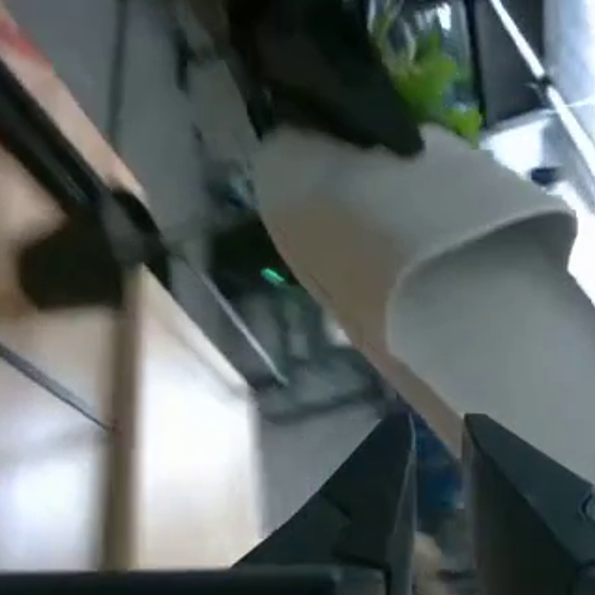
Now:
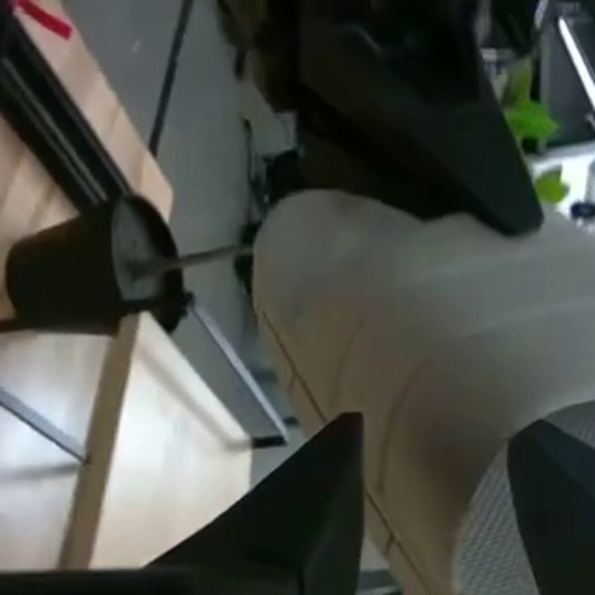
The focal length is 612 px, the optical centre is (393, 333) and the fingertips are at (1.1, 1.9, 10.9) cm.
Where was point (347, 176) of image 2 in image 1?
[307, 122]
